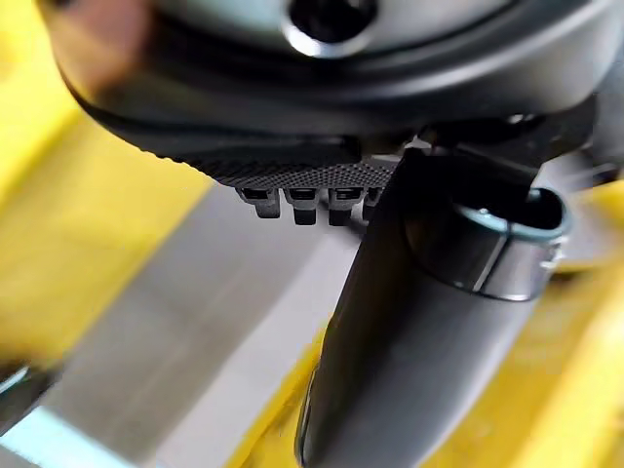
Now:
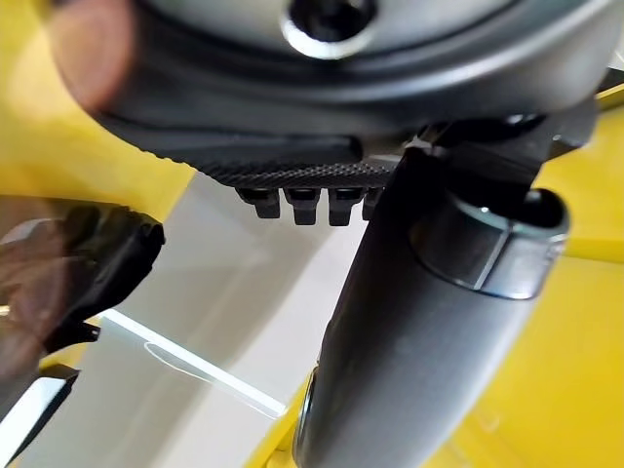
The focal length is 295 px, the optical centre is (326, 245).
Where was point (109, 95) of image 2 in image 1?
on the gripper
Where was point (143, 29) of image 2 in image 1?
on the gripper
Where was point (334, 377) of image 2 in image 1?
on the gripper
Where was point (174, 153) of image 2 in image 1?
on the gripper
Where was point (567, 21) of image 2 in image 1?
on the gripper
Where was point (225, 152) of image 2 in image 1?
on the gripper
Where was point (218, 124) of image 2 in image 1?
on the gripper
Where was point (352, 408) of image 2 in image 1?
on the gripper
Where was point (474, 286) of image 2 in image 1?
on the gripper
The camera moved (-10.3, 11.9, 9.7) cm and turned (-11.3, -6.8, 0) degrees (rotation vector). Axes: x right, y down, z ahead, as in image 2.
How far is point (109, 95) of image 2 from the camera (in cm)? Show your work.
Same point in image 1: it moves with the camera, so can't triangulate
Depth by eye ≈ 5.0 cm
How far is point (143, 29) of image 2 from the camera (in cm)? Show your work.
Same point in image 1: it moves with the camera, so can't triangulate
Depth by eye ≈ 4.1 cm
